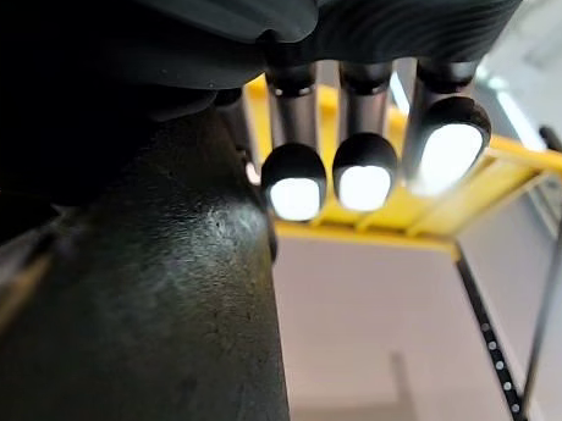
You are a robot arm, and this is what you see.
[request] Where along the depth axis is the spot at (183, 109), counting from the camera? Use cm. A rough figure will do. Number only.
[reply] 7
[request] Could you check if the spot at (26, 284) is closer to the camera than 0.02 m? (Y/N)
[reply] N.
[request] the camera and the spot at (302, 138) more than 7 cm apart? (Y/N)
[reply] Y.
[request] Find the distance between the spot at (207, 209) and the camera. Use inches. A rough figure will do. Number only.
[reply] 3
